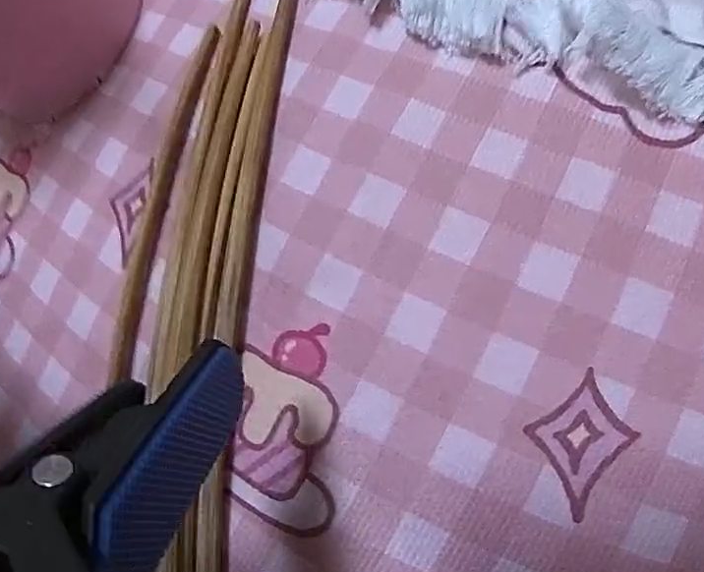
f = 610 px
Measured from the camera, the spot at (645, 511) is 0.120 m away.
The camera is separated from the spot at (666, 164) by 0.135 m.
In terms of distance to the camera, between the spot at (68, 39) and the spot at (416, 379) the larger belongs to the spot at (68, 39).
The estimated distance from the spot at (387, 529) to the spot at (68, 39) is 0.185 m.
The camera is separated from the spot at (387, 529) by 0.139 m.
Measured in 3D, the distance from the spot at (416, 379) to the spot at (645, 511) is 0.062 m.
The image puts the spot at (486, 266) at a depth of 0.146 m.
